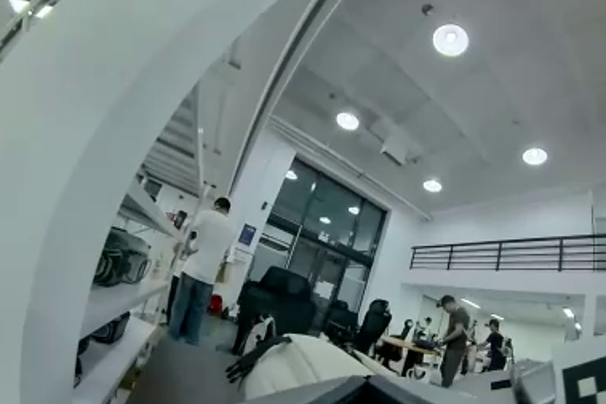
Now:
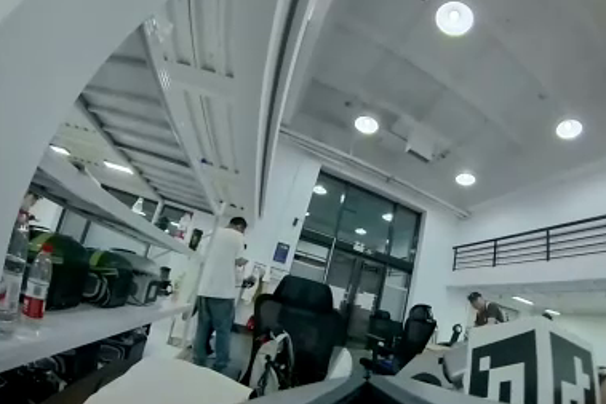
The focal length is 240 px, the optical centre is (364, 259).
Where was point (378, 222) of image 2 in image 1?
[343, 214]
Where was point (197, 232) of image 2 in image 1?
[182, 213]
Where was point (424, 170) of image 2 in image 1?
[395, 171]
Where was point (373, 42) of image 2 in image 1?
[368, 42]
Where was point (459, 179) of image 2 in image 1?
[426, 185]
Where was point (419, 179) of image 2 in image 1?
[389, 179]
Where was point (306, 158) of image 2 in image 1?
[282, 143]
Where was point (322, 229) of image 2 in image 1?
[289, 215]
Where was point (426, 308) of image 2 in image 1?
[384, 303]
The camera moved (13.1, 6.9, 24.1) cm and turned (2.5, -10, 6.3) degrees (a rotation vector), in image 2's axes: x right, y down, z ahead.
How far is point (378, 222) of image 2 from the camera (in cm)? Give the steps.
Match in image 1: (343, 214)
Lens distortion: small
Without the rotation = (343, 214) rotated by (-2.5, 10, -6.3) degrees = (381, 225)
Parallax in x = 381 - 378 = 3 px, too small to triangulate
Depth ≈ 674.3 cm
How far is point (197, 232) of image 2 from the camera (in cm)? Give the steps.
Match in image 1: (182, 213)
Lens distortion: too large to triangulate
Depth ≈ 171.0 cm
